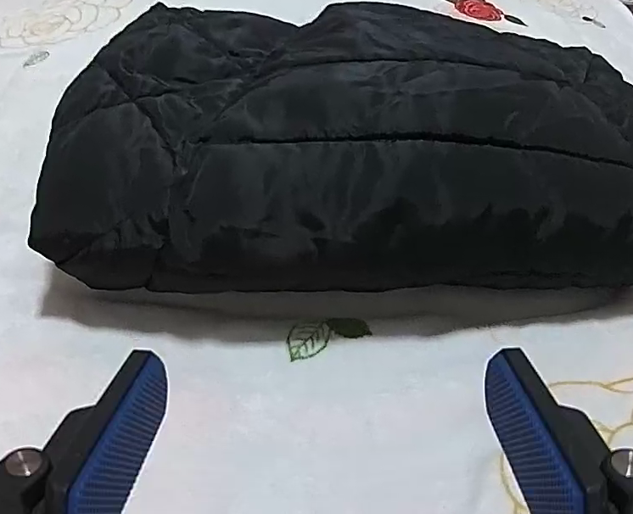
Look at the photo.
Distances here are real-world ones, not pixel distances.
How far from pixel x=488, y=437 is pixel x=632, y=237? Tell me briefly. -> The straight-line distance between pixel x=632, y=237 and pixel x=488, y=437 is 160 mm.
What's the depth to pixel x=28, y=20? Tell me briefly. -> The distance from the camera to pixel x=28, y=20 is 578 mm.
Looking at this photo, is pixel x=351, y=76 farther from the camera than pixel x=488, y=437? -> yes
